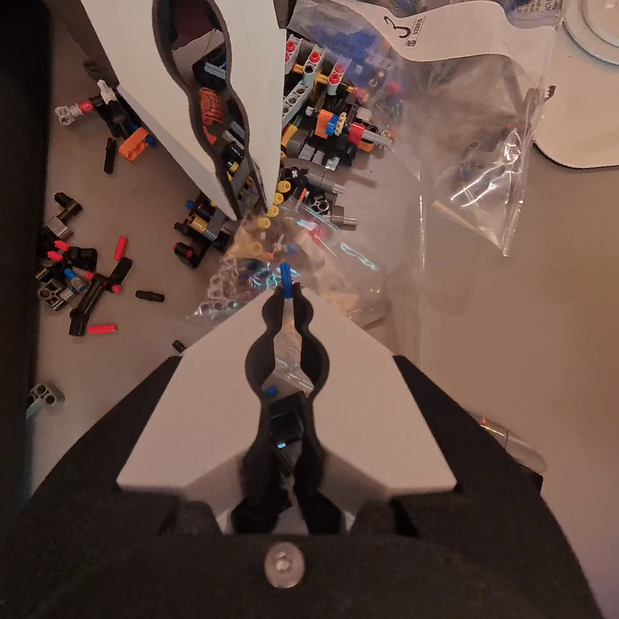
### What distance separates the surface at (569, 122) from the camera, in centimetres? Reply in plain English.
The camera is separated from the surface at (569, 122) by 25.5 cm.

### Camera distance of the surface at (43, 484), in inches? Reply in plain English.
From the viewpoint of this photo, the surface at (43, 484) is 2.3 in away.

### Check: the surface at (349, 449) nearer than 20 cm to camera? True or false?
True.

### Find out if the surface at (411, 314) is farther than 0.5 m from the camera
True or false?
False.

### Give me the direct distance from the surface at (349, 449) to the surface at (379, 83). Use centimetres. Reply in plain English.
The estimated distance from the surface at (379, 83) to the surface at (349, 449) is 23.3 cm.

